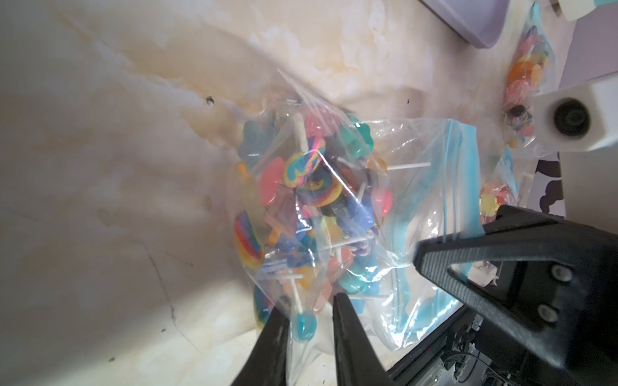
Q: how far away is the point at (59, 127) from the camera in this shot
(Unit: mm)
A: 64 millimetres
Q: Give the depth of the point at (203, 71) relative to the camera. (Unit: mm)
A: 82 millimetres
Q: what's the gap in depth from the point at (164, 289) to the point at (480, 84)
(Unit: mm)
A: 133 millimetres
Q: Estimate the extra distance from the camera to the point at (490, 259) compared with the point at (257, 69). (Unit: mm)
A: 23 millimetres
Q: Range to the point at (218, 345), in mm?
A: 112 millimetres
